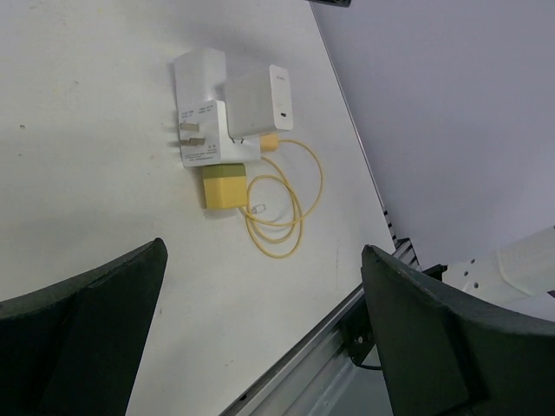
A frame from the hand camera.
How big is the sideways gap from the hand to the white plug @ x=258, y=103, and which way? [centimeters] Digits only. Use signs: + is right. -1.2
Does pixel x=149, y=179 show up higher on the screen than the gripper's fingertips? yes
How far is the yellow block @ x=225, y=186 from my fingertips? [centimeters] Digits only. 19.9
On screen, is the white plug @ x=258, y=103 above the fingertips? yes
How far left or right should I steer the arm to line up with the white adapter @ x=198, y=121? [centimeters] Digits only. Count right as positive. -7.3
